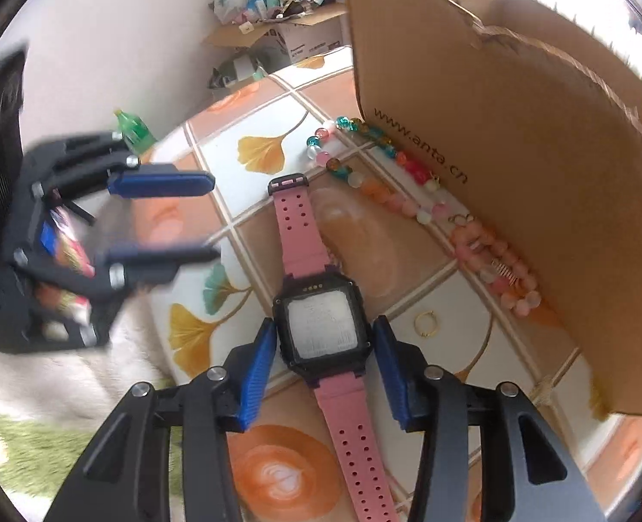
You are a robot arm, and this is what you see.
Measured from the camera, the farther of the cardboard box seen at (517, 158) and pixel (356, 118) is pixel (356, 118).
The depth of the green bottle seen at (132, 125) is 839 mm.
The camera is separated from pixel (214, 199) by 178 mm.
